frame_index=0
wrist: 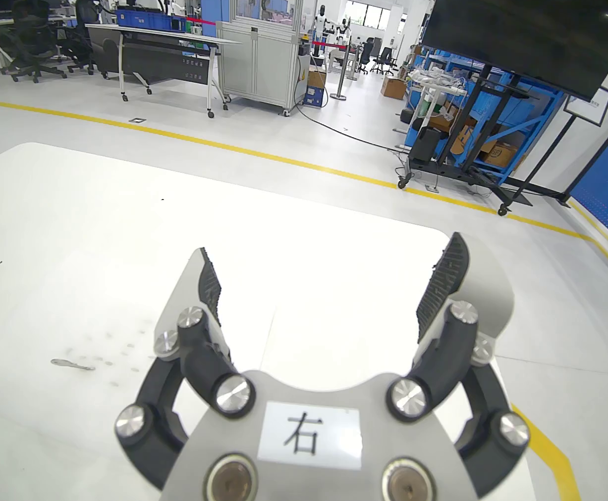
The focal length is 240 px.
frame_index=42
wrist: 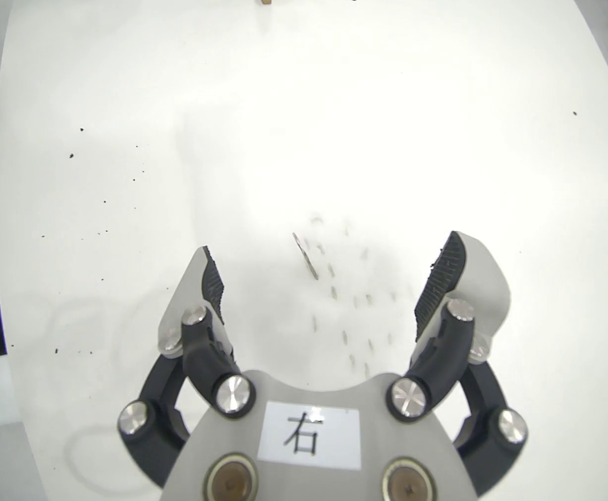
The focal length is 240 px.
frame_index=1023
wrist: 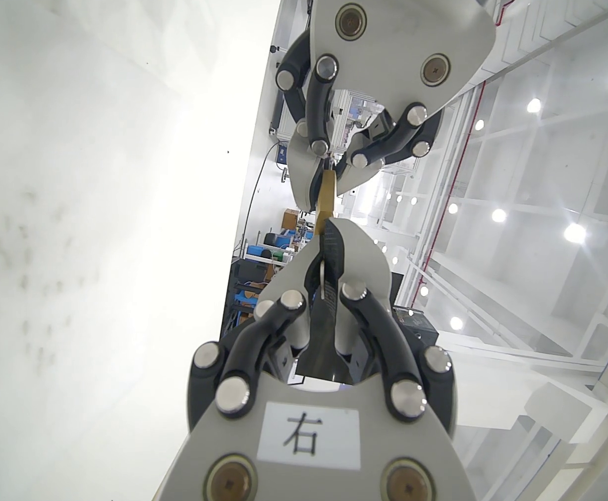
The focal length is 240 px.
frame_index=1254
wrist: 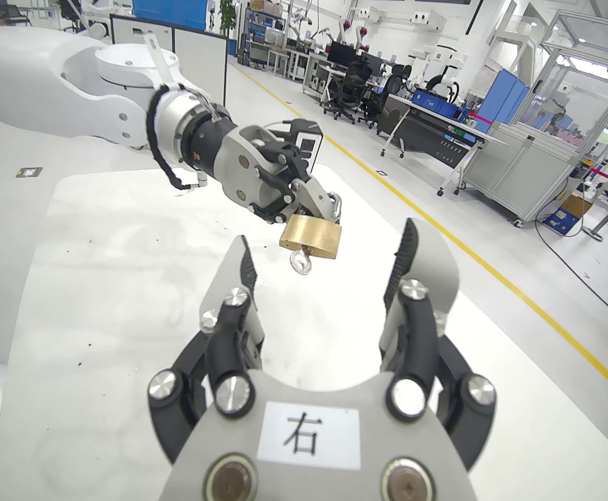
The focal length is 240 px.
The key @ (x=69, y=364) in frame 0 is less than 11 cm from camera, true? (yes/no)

no

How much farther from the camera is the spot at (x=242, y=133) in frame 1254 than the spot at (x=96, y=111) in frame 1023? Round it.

6 cm

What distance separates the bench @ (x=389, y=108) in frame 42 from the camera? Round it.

17 cm

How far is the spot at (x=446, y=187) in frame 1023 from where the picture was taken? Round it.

682 cm

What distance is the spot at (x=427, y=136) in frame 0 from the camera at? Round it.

196 cm

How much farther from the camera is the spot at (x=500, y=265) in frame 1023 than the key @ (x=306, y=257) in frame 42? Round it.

488 cm

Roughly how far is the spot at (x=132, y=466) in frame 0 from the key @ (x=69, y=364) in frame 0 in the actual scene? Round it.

13 cm

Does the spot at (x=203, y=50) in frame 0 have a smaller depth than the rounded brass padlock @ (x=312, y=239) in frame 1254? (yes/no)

no

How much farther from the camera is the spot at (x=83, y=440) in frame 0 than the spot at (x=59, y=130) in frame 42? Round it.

4 cm

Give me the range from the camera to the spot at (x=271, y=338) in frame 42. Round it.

15 cm

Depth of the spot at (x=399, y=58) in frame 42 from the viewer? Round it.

17 cm

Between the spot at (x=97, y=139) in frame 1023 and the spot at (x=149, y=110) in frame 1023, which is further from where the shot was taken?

the spot at (x=149, y=110) in frame 1023

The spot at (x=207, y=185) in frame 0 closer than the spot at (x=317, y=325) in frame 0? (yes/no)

no

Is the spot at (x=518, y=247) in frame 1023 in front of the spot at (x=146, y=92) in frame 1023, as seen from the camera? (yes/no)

no

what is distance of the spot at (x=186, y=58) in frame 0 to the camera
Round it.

229 cm

